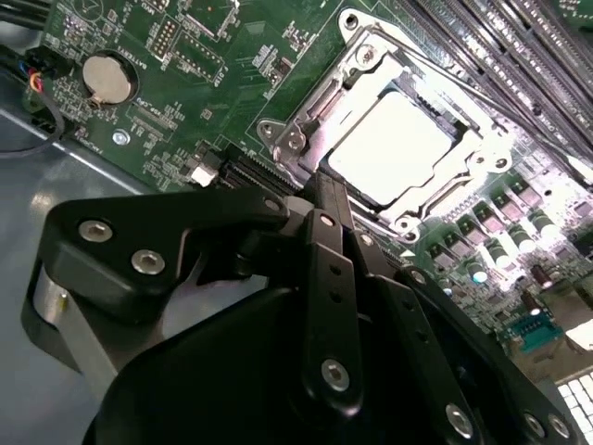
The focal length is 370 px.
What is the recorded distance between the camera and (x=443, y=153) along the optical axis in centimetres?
16.2

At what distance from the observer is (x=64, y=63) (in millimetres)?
154

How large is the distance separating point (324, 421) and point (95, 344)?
44 millimetres

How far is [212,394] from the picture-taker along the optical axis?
0.061m

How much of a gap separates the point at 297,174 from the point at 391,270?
0.076 metres

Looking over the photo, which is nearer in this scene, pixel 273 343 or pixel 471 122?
pixel 273 343

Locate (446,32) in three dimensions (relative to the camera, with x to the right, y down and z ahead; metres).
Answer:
(0.058, -0.071, 0.139)

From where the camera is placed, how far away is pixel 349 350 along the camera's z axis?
7.1 centimetres

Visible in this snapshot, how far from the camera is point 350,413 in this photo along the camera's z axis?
60 millimetres

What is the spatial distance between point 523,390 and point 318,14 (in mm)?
139

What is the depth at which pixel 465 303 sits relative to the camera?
0.739 ft

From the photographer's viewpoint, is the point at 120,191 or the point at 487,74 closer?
the point at 487,74

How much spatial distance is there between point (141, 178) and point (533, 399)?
18.0 centimetres

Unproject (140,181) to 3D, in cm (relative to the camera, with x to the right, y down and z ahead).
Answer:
(-8.0, -2.0, 18.8)

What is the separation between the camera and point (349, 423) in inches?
2.53

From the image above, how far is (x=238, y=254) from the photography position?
110 mm

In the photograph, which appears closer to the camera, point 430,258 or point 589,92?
point 589,92
